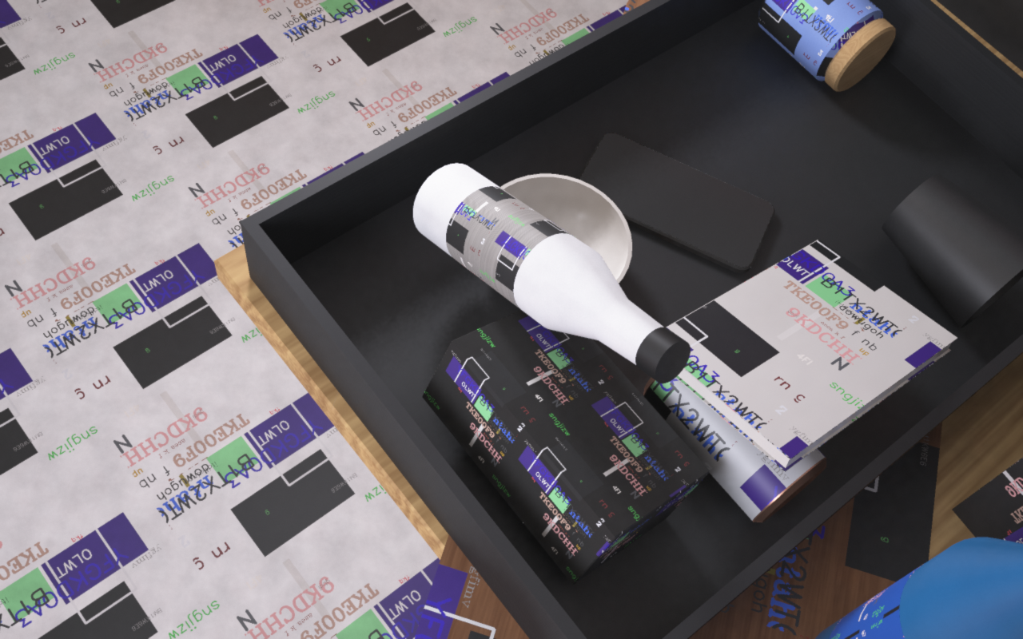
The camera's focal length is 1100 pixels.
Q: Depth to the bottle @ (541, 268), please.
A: 702 mm
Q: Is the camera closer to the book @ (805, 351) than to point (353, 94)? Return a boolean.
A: true
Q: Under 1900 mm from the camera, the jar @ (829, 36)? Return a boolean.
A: true
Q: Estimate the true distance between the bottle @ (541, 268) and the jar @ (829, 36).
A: 395 mm
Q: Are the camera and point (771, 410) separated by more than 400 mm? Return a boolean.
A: true
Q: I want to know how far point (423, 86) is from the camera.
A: 2148 mm
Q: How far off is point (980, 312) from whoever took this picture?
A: 881 mm
